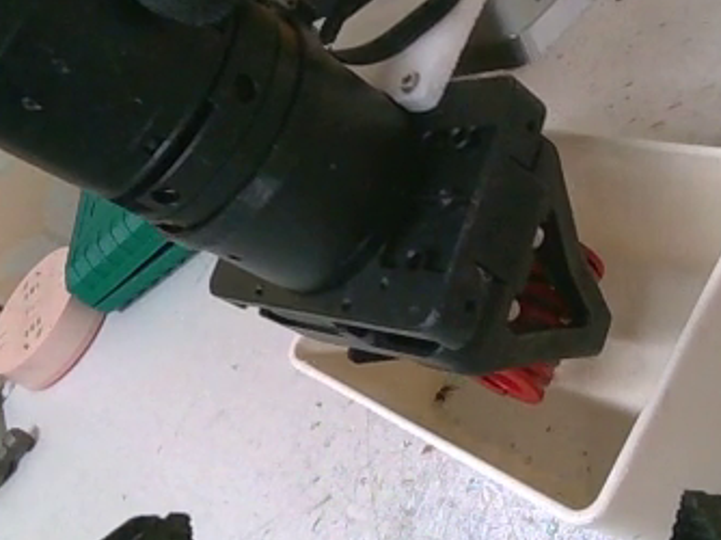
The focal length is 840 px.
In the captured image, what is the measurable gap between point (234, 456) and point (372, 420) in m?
0.087

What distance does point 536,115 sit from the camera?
0.203 meters

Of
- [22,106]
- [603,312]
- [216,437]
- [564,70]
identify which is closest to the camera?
[22,106]

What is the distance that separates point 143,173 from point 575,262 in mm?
124

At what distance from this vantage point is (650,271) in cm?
30.0

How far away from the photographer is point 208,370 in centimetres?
46.8

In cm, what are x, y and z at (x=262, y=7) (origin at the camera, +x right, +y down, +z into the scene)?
(-2.1, -5.6, 18.0)

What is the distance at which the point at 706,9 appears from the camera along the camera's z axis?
1.164 ft

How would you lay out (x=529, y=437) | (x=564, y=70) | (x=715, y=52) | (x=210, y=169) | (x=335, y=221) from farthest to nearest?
(x=564, y=70) > (x=715, y=52) > (x=529, y=437) > (x=335, y=221) > (x=210, y=169)

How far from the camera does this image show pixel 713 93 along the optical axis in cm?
32.9

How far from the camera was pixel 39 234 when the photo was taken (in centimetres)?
69.6

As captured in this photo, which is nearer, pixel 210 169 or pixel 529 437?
pixel 210 169

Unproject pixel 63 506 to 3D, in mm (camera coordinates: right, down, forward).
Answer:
(-172, 137, 498)

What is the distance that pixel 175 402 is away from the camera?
1.552ft

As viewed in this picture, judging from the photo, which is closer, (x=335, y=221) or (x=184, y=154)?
(x=184, y=154)

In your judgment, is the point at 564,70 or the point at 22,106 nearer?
the point at 22,106

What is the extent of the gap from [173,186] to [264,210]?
0.021 meters

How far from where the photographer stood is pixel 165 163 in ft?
0.561

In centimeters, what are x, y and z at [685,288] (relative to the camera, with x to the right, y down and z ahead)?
(11.5, 0.6, 28.9)

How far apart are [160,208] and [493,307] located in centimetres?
8.0

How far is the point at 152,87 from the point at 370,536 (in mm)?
226

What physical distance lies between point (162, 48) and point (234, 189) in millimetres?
34

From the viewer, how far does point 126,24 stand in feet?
0.506
